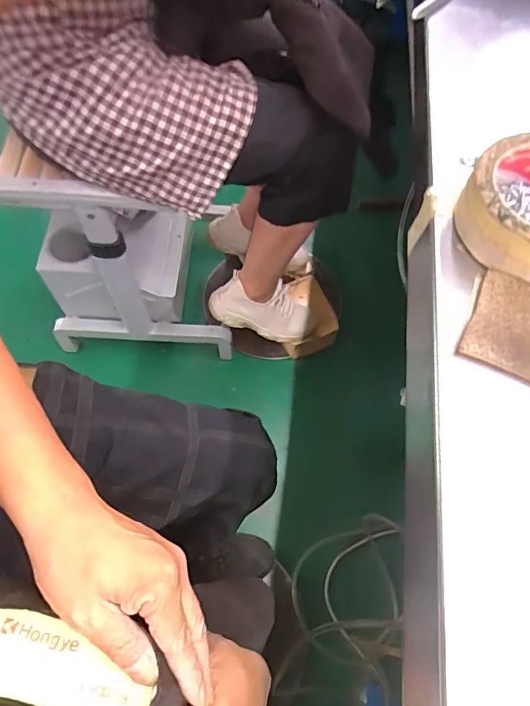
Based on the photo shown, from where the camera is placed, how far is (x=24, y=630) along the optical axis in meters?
0.284

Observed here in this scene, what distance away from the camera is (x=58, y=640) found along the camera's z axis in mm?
283

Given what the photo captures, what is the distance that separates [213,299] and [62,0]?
51.9 centimetres

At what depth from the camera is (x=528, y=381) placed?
273 millimetres

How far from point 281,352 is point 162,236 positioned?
362 mm

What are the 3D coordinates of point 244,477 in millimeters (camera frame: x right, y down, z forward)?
(-22, 137, 492)

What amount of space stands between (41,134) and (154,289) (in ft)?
1.092

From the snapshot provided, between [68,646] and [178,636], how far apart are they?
0.075 m

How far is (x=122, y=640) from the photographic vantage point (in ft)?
0.858

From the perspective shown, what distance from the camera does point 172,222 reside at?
1022 mm

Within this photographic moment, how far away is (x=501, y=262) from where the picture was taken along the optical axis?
0.300 metres

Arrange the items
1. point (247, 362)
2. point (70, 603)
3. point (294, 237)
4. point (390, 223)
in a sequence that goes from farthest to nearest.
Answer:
1. point (390, 223)
2. point (247, 362)
3. point (294, 237)
4. point (70, 603)

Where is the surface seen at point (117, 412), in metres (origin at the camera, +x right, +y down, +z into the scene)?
(-0.147, 0.062, 0.463)

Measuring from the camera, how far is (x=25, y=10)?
22.95 inches

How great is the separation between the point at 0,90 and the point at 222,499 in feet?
1.920

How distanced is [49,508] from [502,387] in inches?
11.62

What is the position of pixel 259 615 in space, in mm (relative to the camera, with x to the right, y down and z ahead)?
(-8, 357, 594)

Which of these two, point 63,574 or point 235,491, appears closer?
point 63,574

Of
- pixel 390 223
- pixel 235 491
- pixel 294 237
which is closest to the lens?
pixel 235 491

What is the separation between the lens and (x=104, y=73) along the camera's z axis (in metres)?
0.610

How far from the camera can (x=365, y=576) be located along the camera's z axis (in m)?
0.840

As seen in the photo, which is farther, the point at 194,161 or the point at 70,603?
the point at 194,161

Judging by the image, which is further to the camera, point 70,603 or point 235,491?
point 235,491
